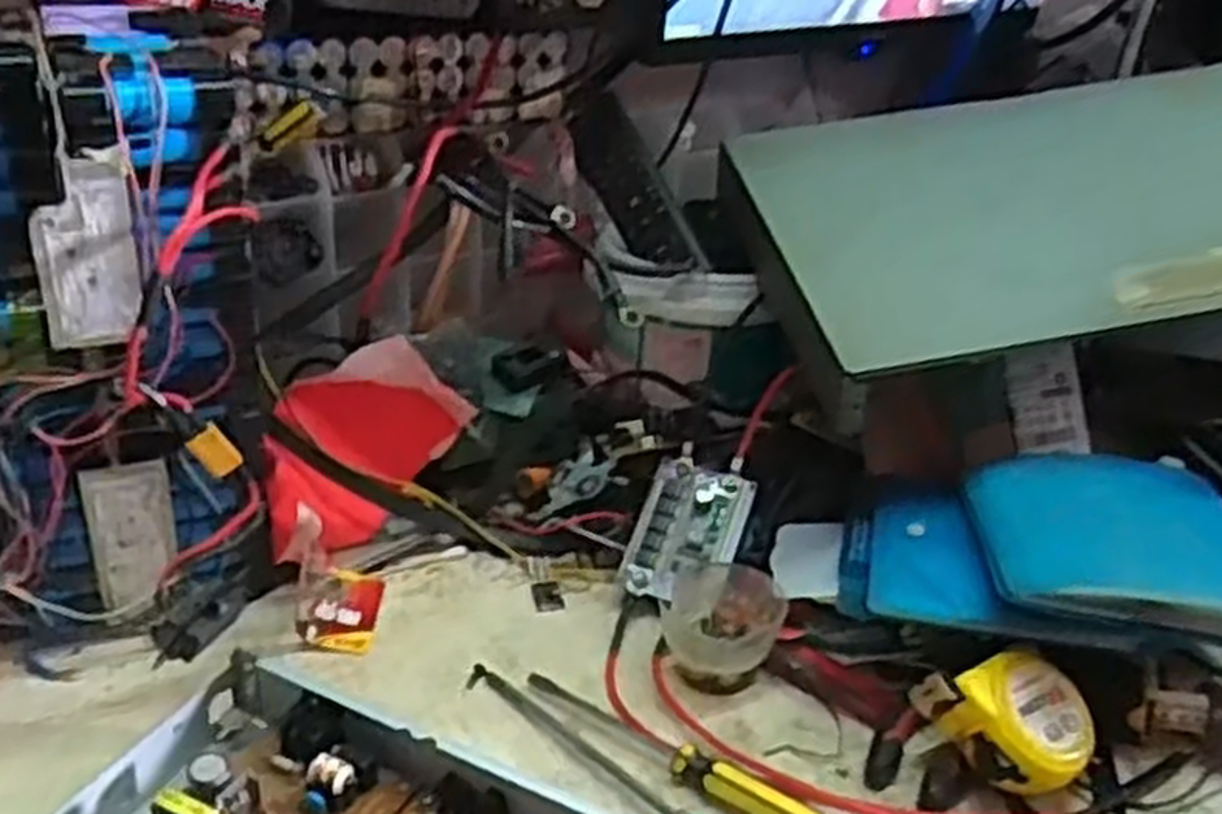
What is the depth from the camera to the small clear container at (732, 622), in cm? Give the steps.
Edge pixels: (722, 565), (722, 694)
True span across the line of sight ~ 7.0 cm
Span in the image = 694 - 565 = 129 px
Focal length ~ 1190 px
Distance from the camera = focal length * true span / span in the image = 1190 * 7.0 / 129 = 64.6 cm
